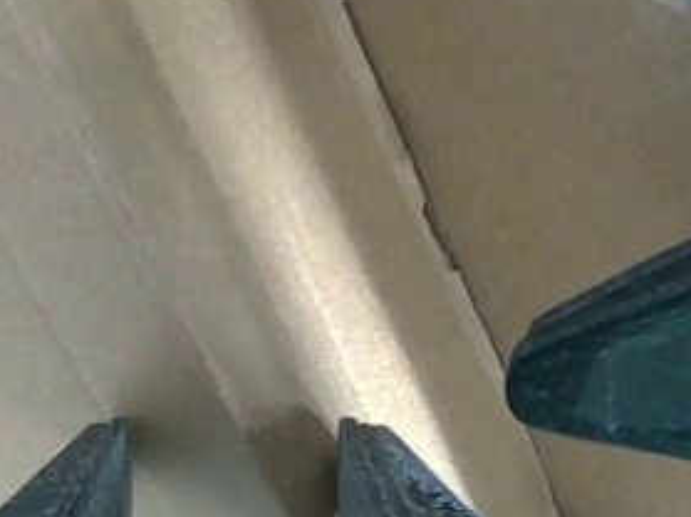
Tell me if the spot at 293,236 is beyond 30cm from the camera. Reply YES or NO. NO
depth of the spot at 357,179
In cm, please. 16.1cm
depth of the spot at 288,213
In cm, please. 14.8cm
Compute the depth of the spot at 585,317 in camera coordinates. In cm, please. 11.5cm
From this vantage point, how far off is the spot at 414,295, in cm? 16.5cm
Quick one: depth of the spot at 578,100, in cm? 15.4cm
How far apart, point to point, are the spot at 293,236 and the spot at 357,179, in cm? 1.8cm
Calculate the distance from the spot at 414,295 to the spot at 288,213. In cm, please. 2.8cm
